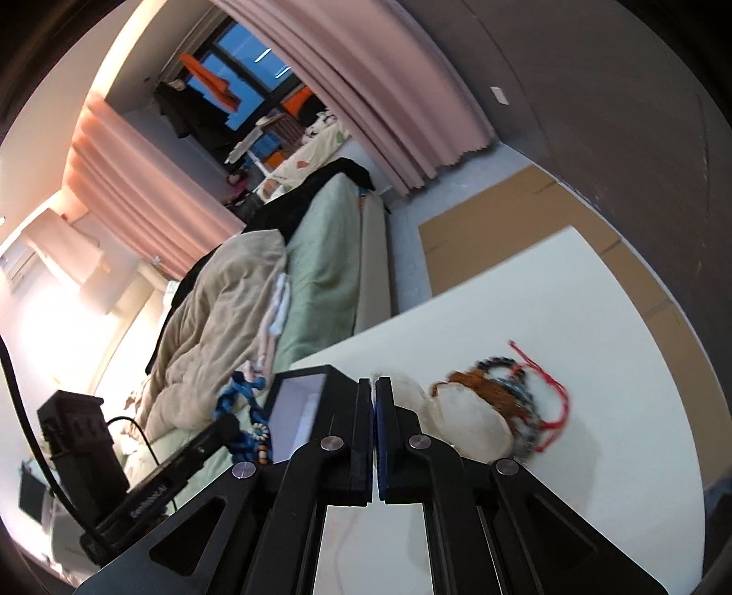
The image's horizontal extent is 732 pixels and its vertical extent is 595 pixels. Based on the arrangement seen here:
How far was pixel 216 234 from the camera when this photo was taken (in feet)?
5.89

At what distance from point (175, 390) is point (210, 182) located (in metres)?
2.15

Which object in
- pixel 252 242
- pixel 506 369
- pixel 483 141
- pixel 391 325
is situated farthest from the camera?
pixel 483 141

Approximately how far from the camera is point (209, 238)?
1817 mm

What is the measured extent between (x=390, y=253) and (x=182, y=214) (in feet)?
5.11

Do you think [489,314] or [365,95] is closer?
[489,314]

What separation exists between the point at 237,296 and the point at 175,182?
5.018 feet

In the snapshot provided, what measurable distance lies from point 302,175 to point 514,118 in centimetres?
125.4

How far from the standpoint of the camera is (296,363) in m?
0.43

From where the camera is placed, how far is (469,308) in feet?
0.91

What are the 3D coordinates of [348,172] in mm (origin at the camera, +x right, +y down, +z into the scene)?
(-99, -675, 1216)

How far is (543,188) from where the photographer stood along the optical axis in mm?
906

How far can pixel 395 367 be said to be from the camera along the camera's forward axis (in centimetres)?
30.2

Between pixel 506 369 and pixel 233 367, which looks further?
pixel 233 367

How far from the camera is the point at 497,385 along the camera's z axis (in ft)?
0.61

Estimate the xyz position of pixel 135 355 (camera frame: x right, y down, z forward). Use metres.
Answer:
(-1.810, 0.314, 1.606)

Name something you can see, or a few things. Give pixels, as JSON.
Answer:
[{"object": "thin whitish pouch", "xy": [465, 430]}, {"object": "red cord", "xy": [552, 394]}]

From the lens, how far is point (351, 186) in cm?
118.4
